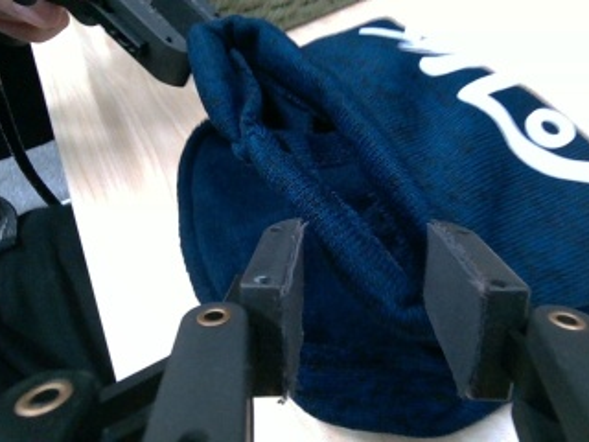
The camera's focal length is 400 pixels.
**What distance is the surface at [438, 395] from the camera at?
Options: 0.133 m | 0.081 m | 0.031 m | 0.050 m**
0.133 m

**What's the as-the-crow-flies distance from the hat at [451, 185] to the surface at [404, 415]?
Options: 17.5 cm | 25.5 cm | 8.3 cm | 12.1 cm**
8.3 cm

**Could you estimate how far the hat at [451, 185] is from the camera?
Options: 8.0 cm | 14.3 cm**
14.3 cm

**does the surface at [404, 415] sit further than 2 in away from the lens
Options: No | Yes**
Yes

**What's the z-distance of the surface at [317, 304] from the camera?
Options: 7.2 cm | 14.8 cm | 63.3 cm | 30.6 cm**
14.8 cm

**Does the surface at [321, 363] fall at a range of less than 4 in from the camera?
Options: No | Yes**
No

